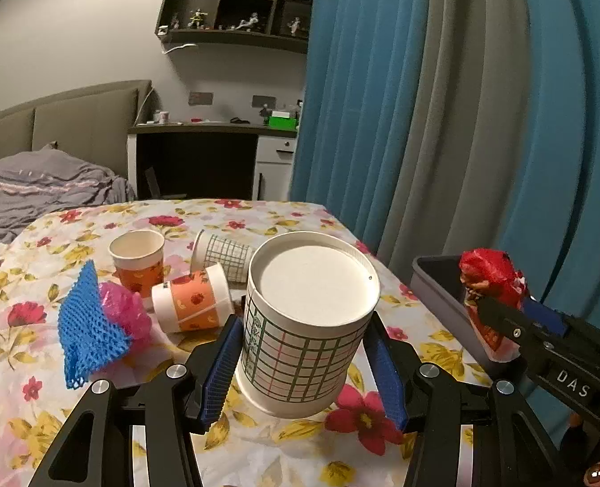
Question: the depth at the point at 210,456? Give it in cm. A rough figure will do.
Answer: ~15 centimeters

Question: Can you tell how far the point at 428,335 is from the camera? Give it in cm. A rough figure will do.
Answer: ~32 centimeters

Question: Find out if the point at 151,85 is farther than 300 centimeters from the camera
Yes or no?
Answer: no

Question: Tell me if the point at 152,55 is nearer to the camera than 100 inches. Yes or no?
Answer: yes

